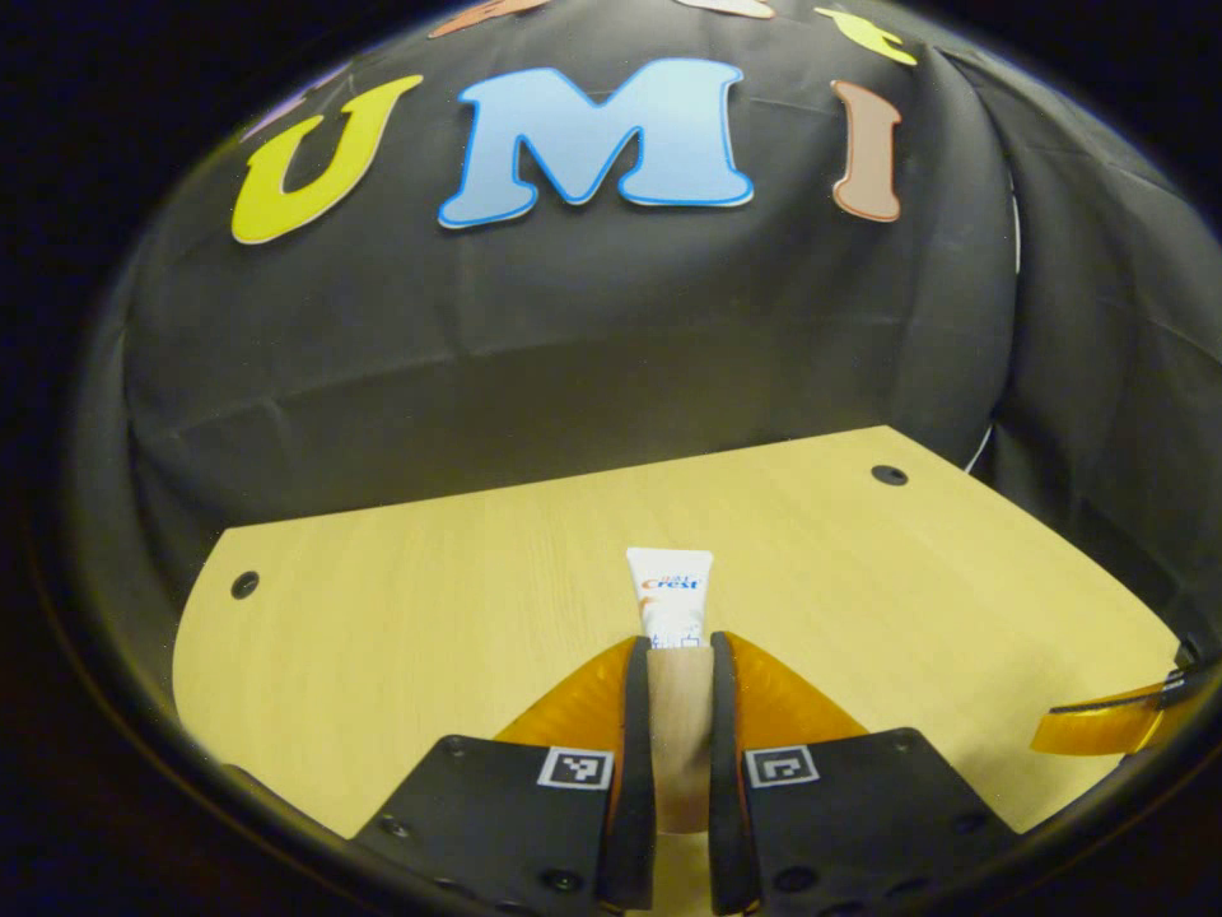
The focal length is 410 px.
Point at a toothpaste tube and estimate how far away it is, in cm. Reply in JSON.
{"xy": [670, 592], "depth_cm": 16.0}
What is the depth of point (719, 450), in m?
0.64
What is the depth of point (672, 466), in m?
0.60
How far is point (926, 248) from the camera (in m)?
0.53
